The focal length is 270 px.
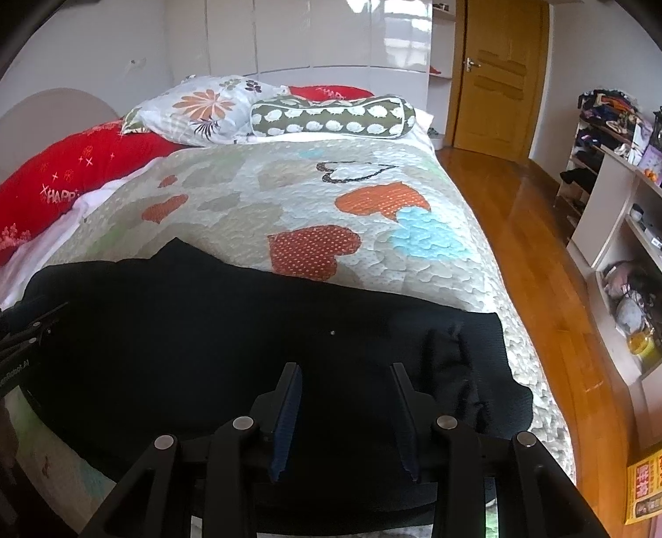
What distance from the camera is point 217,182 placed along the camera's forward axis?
43.1 centimetres

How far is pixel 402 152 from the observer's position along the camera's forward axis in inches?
19.45

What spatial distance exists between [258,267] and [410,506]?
0.746 ft

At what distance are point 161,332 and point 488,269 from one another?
0.334 meters

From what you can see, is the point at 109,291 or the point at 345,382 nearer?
the point at 345,382

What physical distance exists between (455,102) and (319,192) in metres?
2.612

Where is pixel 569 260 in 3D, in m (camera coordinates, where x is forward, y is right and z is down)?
(1.068, 1.304, -0.097)

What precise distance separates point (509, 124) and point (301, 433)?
309.4 centimetres

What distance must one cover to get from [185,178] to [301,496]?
55.1 centimetres

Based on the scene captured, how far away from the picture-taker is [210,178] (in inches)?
17.61

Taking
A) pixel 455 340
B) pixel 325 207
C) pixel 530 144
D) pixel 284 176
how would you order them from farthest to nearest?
pixel 530 144 > pixel 284 176 > pixel 325 207 > pixel 455 340

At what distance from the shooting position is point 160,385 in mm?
145

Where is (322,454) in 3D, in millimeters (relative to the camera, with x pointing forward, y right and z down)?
(114, -5, 93)

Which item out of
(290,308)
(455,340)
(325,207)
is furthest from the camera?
(325,207)

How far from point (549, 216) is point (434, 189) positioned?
1.727 metres

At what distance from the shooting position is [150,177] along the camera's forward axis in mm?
513

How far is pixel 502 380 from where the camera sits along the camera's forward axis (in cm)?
12.6

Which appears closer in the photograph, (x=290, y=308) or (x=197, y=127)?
(x=290, y=308)

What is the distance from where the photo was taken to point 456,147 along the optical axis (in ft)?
7.766

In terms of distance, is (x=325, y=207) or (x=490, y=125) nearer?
(x=325, y=207)

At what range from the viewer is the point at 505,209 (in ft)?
4.772

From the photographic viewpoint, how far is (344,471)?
10.6cm

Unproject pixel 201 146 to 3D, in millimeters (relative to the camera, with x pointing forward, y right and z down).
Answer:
(649, -362, -354)
